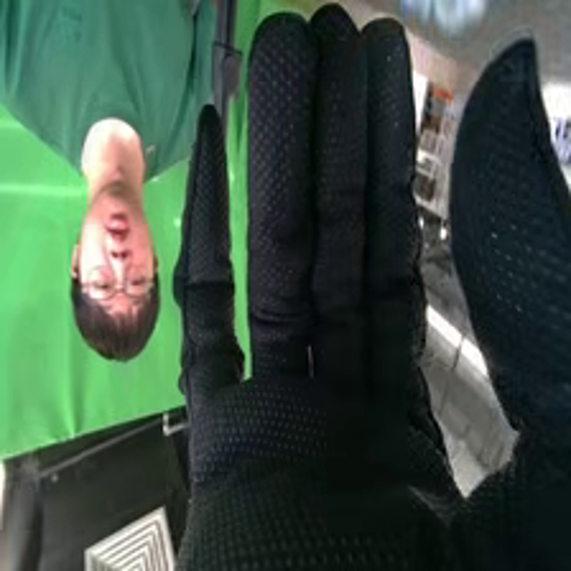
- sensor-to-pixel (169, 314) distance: 136.7 centimeters
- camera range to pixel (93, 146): 59.5 centimeters
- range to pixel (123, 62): 57.0 centimeters
